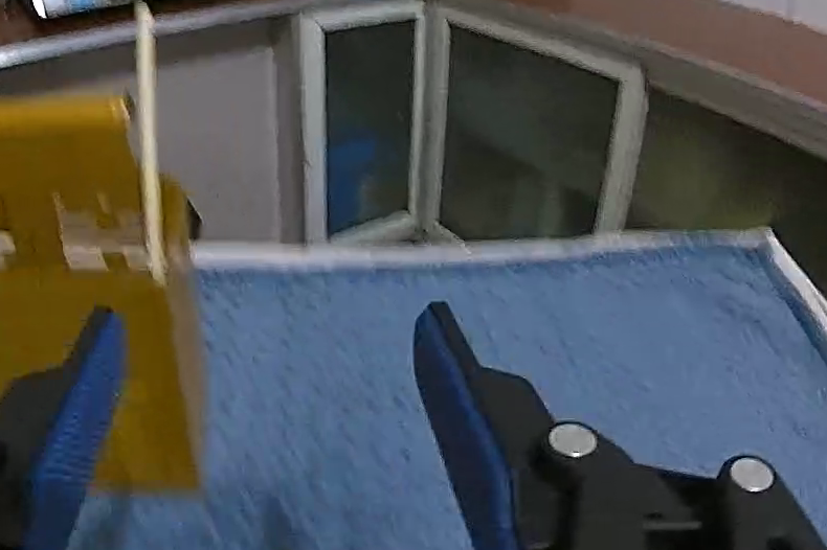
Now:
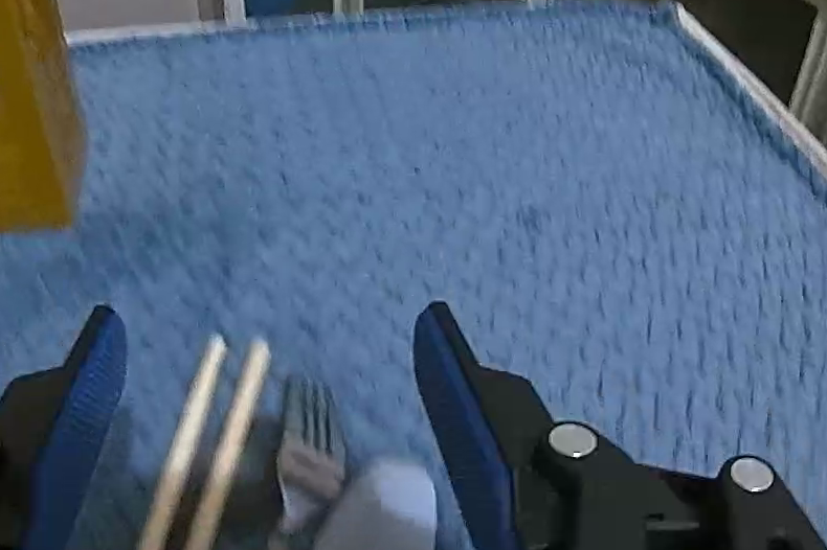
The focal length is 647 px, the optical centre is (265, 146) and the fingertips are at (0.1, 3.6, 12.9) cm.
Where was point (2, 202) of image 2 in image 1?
[135, 472]
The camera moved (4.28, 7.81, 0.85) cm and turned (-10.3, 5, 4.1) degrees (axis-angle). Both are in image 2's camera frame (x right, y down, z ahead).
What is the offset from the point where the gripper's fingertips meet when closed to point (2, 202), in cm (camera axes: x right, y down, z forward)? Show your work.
Match in image 1: (135, 472)
Lens distortion: too large to triangulate
Estimated depth ~ 26.9 cm
Right of the camera ~ -11.7 cm
Down from the camera ~ 2.5 cm
Offset = (right, down, depth) - fingertips = (-11.7, 2.5, 26.9) - (0.1, 3.6, 12.9) = (-11.8, -1.1, 14.0) cm
Between the fingers? no
